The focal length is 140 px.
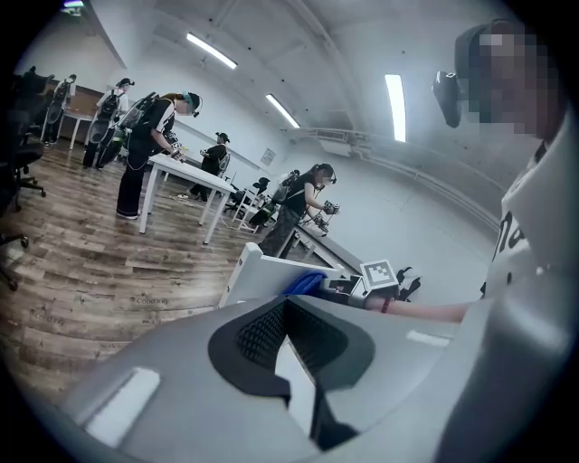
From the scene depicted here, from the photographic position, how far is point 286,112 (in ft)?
9.308

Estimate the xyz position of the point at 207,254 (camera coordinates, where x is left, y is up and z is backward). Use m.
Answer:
(0.895, -0.306, -1.437)

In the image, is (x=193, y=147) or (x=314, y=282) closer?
(x=314, y=282)

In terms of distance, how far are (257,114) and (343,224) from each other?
4.475 metres

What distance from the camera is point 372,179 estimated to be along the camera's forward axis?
3.090 m

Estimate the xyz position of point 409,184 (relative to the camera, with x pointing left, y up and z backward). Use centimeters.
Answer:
(-293.8, 102.6, -249.2)

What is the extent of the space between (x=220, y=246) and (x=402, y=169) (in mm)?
3745

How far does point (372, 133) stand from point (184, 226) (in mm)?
3754

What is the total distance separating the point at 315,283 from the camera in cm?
30.6

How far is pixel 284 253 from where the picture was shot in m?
1.861

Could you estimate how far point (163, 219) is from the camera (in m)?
1.441

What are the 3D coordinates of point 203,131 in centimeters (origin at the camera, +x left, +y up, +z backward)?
(240.1, 283.3, -313.8)

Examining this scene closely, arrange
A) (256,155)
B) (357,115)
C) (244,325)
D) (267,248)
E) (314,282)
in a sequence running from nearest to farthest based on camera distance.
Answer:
(244,325), (314,282), (267,248), (357,115), (256,155)

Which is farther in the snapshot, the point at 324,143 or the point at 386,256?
the point at 324,143

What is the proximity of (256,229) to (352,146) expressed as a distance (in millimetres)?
3132

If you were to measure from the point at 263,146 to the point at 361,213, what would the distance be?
4.005 meters

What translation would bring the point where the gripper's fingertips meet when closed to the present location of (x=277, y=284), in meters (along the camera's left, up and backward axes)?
(0.026, -0.074, -0.183)

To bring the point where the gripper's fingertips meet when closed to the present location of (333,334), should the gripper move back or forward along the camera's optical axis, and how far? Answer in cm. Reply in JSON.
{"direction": "back", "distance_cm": 4.0}

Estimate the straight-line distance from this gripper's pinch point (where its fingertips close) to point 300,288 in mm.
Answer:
209

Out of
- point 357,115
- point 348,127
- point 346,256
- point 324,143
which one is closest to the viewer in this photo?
point 346,256

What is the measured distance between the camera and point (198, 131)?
10.059 ft

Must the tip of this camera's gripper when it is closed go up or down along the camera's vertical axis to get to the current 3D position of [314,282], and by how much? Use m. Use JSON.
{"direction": "down", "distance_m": 0.075}

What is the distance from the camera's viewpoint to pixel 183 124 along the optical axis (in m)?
2.691

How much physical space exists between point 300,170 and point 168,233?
437.6 cm

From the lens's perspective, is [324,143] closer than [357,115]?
No

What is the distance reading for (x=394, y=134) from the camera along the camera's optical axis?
5.438 ft

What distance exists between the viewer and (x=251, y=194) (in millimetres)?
2488
